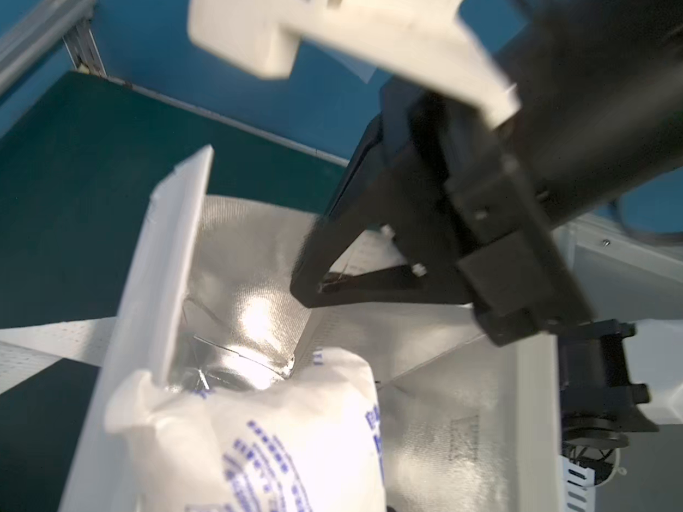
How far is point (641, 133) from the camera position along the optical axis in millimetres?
111

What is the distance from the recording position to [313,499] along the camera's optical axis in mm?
67

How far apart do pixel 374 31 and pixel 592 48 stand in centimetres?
5.8

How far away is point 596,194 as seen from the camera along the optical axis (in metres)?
0.120

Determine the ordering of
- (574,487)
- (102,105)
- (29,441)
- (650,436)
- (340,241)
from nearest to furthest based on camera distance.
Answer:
1. (340,241)
2. (29,441)
3. (574,487)
4. (650,436)
5. (102,105)

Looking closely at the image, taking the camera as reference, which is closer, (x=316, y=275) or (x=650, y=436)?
(x=316, y=275)

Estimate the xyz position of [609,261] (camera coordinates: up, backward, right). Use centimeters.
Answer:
(-1.2, -58.8, 37.1)

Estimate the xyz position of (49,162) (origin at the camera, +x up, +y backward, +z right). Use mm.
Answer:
(122, -465, -404)

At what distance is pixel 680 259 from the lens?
0.585m

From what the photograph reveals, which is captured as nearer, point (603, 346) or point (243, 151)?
point (603, 346)

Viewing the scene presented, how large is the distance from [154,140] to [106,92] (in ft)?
0.404

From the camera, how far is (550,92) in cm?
11.4

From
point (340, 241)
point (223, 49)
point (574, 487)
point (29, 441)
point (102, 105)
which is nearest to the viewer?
point (223, 49)

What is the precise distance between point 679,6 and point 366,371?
10.4cm

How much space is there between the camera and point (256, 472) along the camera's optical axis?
0.208 ft

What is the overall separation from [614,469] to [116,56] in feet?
2.687

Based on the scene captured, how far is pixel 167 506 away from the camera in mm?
61

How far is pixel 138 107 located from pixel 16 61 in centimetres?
15.1

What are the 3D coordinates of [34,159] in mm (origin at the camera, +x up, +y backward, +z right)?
(126, -463, -425)

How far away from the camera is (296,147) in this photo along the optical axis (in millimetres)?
568

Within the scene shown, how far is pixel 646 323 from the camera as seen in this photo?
12.53 inches

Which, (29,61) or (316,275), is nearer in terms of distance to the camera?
(316,275)

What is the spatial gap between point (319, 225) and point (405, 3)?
7.8 cm
